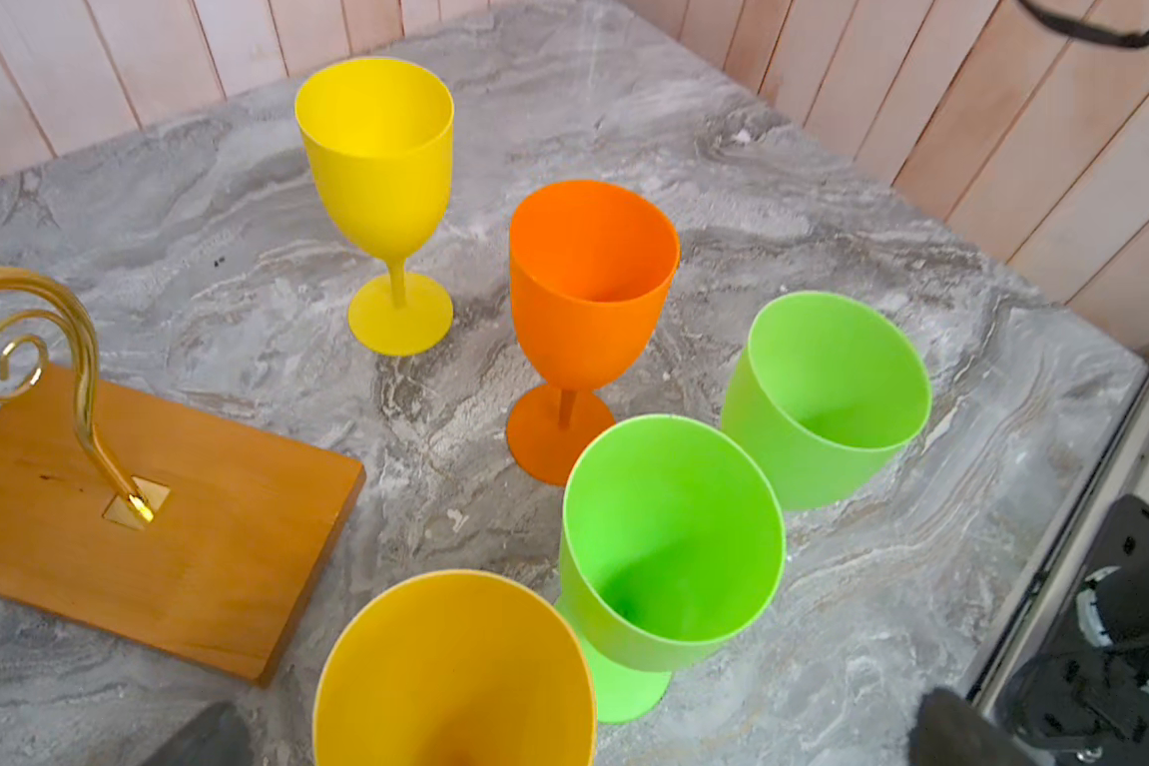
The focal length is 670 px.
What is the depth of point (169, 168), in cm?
55.2
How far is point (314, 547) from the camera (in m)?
0.37
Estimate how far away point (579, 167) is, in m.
0.62
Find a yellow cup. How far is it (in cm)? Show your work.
Position in the image: (374, 104)
Opposite edges: (361, 59), (435, 344)
Size in pixels = sqrt((435 - 361)**2 + (344 - 59)**2) = 294 px
Physical size ~ 18.4 cm
Distance = focal length * physical size / size in pixels = 670 * 18.4 / 294 = 41.9 cm
